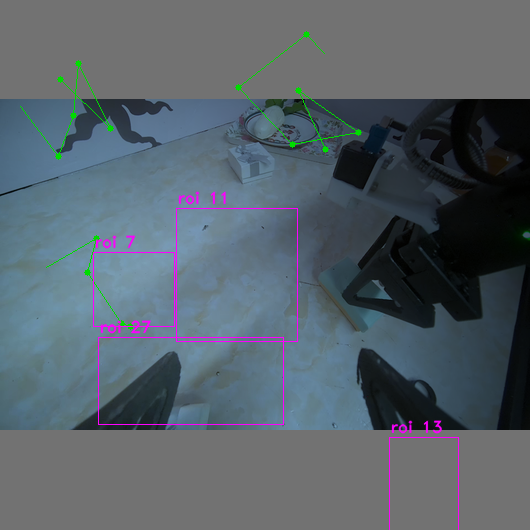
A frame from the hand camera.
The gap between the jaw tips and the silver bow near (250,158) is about 361 millimeters.
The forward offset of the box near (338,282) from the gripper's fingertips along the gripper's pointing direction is 137 millimeters.
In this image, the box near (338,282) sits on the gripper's right.
